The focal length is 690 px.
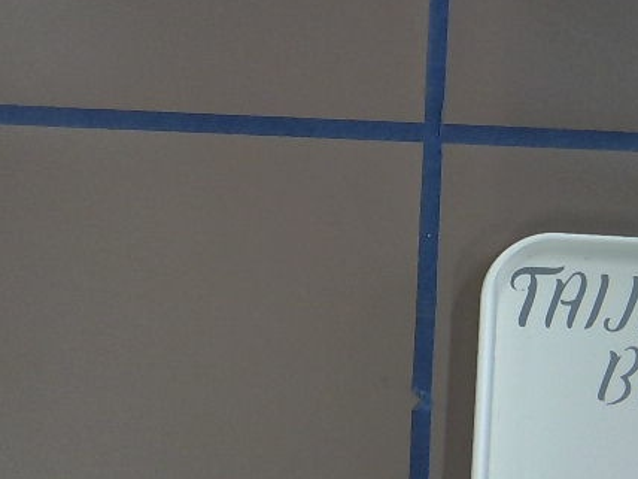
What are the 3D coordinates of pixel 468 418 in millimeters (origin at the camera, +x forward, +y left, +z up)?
(361, -77, -92)

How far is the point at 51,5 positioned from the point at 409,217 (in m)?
0.21

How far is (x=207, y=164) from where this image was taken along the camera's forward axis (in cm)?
35.3

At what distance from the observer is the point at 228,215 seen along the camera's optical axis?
1.161ft

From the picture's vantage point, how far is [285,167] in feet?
1.16

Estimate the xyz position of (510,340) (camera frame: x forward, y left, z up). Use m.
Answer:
(0.360, -0.098, -0.052)

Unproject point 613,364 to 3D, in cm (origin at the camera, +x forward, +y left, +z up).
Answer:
(36.3, -15.0, -6.4)

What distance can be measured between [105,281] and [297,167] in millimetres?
114

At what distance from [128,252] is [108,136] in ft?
0.20

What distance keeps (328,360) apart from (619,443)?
155mm

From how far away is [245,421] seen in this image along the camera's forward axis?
0.36m

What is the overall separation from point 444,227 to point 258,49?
132 millimetres

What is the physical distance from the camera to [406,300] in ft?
1.18

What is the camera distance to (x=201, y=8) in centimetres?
35.1

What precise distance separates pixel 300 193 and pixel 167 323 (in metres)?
0.10

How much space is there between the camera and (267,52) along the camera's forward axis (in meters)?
0.35

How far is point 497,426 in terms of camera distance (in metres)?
0.36

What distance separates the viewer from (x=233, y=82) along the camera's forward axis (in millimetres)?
353
